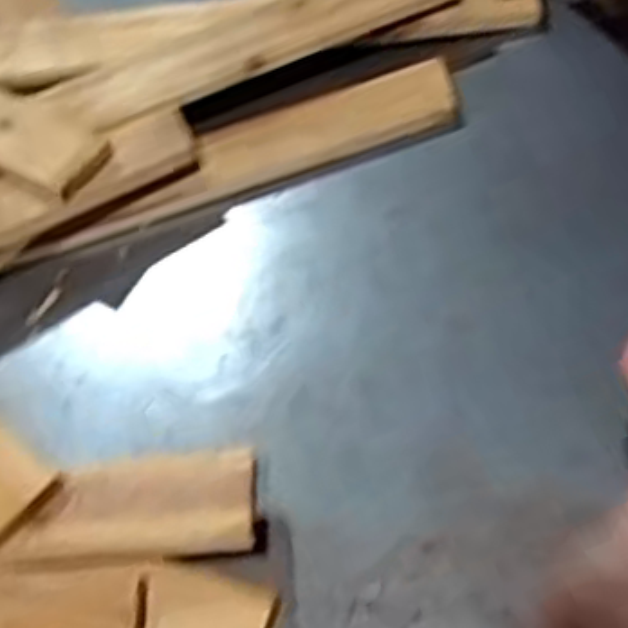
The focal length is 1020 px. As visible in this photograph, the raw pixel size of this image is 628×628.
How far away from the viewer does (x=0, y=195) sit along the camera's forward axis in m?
0.740

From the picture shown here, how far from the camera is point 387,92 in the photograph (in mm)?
791

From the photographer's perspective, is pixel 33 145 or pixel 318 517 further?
pixel 33 145

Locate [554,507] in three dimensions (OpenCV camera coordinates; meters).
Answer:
(0.140, 0.112, 0.619)

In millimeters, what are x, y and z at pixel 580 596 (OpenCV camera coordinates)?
(109, 115, 439)

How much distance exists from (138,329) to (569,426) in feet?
0.984

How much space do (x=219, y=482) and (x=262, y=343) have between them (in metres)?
0.124

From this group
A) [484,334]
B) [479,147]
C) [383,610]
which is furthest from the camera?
[479,147]

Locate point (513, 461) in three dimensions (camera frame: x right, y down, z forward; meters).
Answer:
(0.122, 0.089, 0.645)

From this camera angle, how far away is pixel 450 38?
809mm

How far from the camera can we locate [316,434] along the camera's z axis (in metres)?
0.668

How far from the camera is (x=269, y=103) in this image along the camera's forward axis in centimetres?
80.5

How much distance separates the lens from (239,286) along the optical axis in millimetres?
739

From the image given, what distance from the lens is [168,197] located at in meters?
0.781

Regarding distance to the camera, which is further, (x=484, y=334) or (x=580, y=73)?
(x=580, y=73)

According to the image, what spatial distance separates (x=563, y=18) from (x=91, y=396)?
473 mm

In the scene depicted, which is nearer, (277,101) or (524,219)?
(524,219)

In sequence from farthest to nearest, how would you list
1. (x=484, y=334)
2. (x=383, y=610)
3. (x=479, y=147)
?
1. (x=479, y=147)
2. (x=484, y=334)
3. (x=383, y=610)

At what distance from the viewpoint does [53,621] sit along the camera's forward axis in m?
0.590

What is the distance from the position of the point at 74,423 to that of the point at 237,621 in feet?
0.605

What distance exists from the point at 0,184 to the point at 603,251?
435 mm

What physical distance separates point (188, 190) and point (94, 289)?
10.5cm

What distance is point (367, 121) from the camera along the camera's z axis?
784 millimetres
